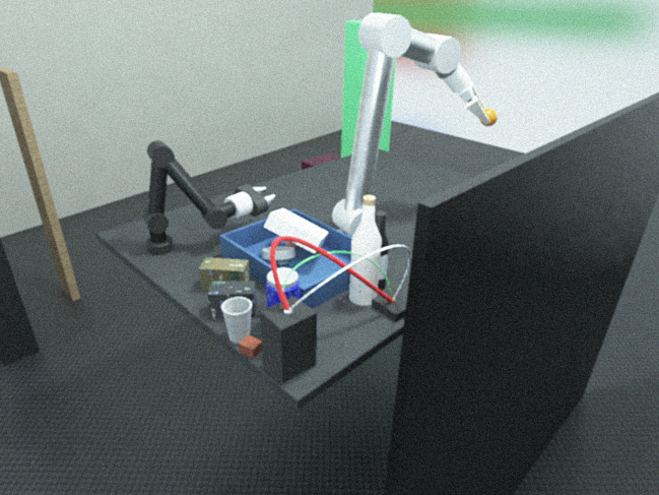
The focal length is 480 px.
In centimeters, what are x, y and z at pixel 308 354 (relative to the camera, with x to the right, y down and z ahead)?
(-4.8, 23.5, 106.1)

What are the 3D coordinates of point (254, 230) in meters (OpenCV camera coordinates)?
(-0.246, -0.057, 1.562)

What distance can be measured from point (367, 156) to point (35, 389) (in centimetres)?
184.4

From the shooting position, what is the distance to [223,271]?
1314mm

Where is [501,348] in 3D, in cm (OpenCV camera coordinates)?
(35.4, 20.7, 99.2)

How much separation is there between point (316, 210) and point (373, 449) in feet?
3.190

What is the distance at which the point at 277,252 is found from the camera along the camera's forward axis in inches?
56.26

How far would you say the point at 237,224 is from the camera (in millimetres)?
1723

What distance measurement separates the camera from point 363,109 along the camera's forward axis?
138.5cm

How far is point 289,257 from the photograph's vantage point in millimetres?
1448

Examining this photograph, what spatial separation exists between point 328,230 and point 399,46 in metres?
0.585

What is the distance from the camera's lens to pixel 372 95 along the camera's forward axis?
1.357 m

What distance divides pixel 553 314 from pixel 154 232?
1162 mm

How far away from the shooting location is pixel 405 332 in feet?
2.243

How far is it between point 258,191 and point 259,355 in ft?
2.281

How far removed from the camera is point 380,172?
7.289 ft

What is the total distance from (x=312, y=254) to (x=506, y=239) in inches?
32.33

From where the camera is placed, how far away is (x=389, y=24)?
1.255m
